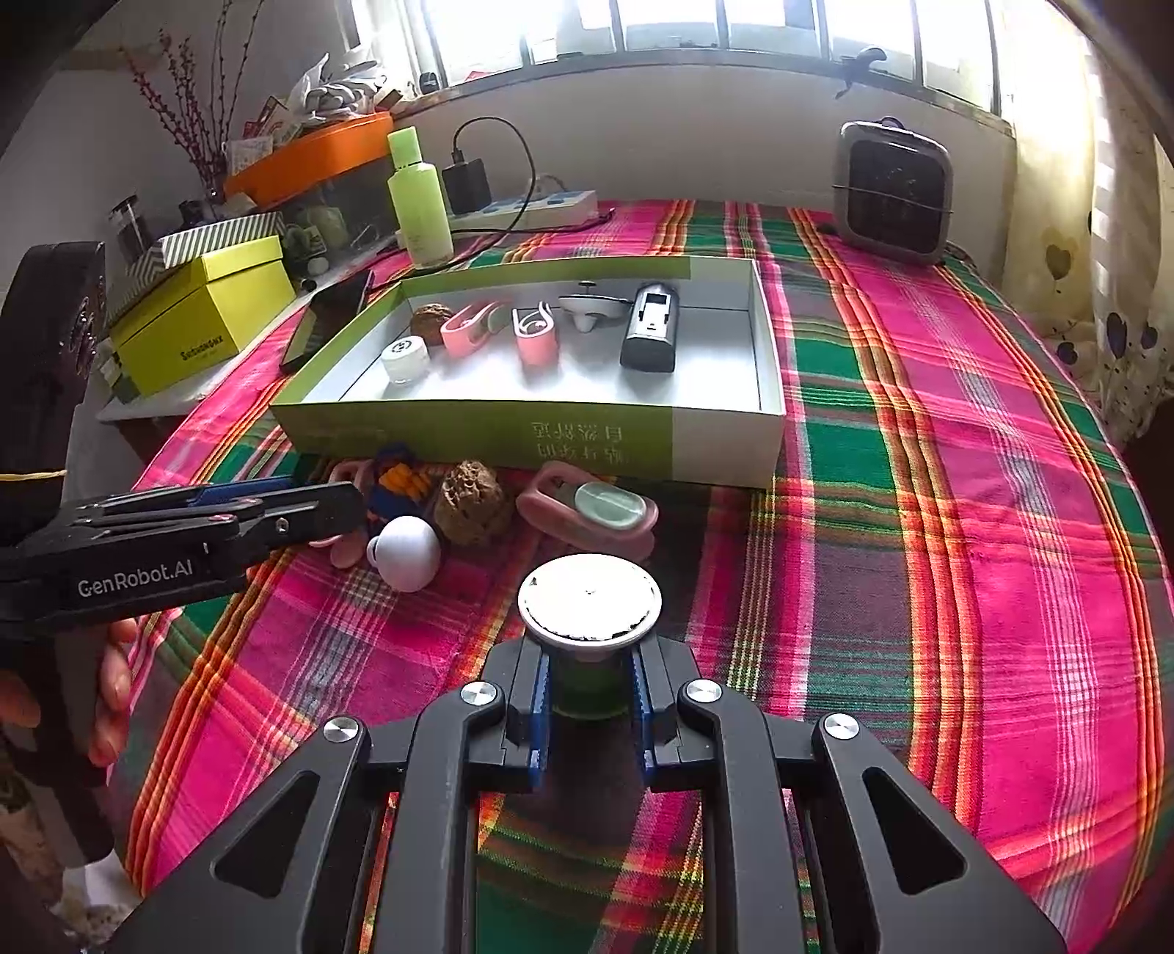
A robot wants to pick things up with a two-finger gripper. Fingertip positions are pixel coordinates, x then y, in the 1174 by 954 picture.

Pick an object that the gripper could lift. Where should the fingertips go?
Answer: [[513, 368], [562, 318]]

